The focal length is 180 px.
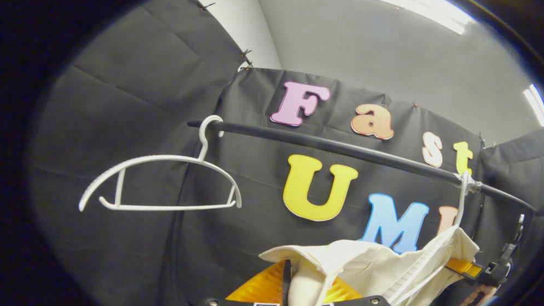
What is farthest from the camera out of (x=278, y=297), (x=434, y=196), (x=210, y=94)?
(x=210, y=94)

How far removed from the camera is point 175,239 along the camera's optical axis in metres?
0.780

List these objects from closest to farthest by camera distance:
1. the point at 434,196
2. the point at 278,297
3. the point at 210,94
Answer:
1. the point at 278,297
2. the point at 434,196
3. the point at 210,94

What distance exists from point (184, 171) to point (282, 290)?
935 millimetres

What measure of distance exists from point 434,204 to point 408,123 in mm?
587

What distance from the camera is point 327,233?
720mm

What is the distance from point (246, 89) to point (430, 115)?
131.3 centimetres

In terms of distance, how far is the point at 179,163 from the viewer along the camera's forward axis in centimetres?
84.0

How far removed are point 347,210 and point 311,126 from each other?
1.816 feet

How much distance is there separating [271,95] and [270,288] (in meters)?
1.153

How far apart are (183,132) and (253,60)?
0.980 m

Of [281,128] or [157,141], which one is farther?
[281,128]

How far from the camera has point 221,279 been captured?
701 millimetres

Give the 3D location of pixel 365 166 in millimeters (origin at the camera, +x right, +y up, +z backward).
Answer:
(479, -68, -808)

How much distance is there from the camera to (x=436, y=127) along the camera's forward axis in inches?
30.83

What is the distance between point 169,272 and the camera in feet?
2.217

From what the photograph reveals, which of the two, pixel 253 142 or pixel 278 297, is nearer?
pixel 278 297

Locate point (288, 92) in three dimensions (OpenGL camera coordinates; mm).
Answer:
(95, 450, -1082)

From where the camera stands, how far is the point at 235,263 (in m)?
0.735

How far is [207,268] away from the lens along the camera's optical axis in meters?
0.742

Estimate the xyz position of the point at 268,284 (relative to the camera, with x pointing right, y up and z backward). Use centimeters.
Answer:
(-0.5, -9.5, -8.3)

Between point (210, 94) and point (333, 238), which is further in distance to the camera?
point (210, 94)

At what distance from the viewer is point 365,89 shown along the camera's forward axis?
1012 mm
